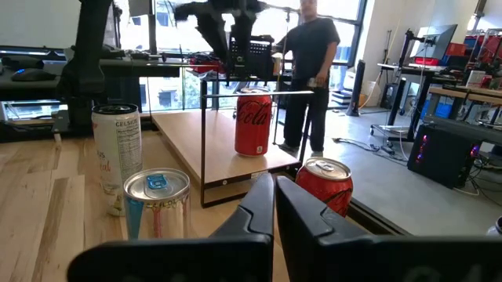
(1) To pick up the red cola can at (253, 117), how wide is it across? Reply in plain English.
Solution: Around 6.3 centimeters across.
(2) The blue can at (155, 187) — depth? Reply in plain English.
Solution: It's 20.6 centimeters away.
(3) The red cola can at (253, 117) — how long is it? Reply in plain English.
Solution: Roughly 11.5 centimeters at its longest.
